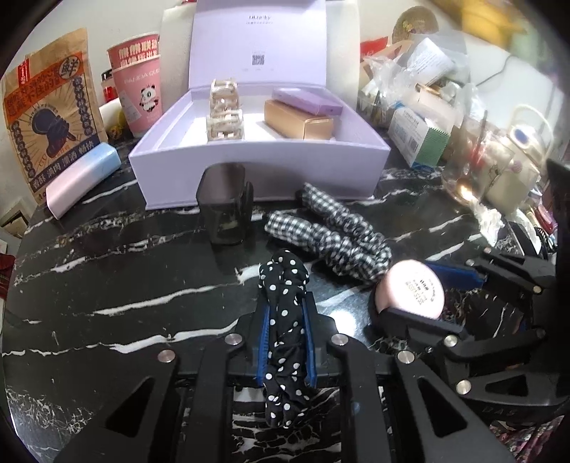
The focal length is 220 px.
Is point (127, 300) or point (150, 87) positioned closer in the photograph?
point (127, 300)

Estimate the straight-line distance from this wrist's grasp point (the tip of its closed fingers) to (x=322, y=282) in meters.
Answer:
0.033

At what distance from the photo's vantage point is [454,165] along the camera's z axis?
0.720 feet

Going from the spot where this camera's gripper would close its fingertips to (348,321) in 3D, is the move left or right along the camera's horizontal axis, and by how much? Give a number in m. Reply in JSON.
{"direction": "right", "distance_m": 0.043}

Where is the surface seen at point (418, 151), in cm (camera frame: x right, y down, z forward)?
(18.4, -12.3, 24.0)

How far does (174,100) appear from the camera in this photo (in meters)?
0.286

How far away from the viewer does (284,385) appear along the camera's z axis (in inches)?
3.44

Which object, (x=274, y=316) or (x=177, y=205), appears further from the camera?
(x=177, y=205)

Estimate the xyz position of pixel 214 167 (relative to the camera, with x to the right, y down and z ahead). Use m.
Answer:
(-0.051, -0.055, 0.151)

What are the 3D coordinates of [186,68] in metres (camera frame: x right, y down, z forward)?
(-0.162, -0.287, 0.251)

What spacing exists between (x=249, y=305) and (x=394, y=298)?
0.298 ft

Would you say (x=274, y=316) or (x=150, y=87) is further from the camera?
(x=150, y=87)

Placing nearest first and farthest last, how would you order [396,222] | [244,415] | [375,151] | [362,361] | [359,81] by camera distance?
1. [362,361]
2. [244,415]
3. [375,151]
4. [396,222]
5. [359,81]

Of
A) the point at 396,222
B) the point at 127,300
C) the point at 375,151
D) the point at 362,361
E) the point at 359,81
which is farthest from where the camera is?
the point at 359,81

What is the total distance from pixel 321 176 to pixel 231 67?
261 millimetres

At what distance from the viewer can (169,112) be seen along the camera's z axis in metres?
0.205

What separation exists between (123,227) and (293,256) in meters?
0.161

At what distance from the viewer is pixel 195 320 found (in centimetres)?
12.5

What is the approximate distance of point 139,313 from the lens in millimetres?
121

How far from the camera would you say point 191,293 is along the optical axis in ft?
0.445

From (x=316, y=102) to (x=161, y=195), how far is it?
205 millimetres

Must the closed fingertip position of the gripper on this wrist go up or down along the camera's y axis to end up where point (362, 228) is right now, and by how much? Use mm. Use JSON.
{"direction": "up", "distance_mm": 44}

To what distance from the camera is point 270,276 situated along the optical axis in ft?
0.377

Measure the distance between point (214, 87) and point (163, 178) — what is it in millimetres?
111

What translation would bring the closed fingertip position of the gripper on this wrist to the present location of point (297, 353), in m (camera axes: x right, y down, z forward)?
(0.007, 0.019, -0.036)

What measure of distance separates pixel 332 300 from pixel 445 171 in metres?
0.265

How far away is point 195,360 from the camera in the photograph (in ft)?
0.224
